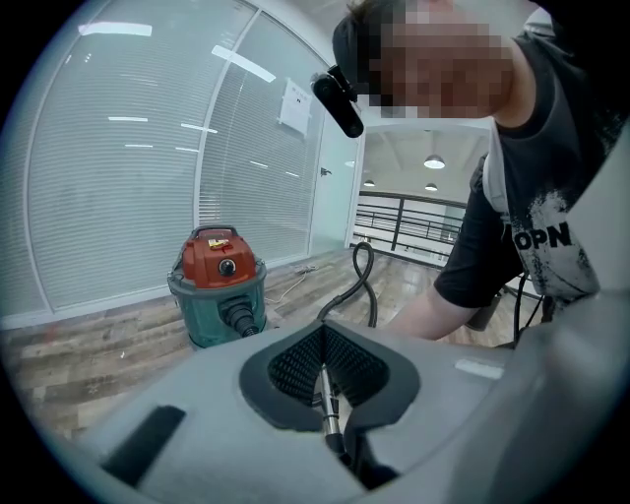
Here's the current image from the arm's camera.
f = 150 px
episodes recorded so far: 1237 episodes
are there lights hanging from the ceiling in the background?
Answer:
yes, a few lamps hang from the ceiling back there.
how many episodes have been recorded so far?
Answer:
1237 episodes
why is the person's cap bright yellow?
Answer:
it isn't yellow, it's dark
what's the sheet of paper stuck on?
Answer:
the glass wall
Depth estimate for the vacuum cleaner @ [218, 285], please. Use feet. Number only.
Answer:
1.1
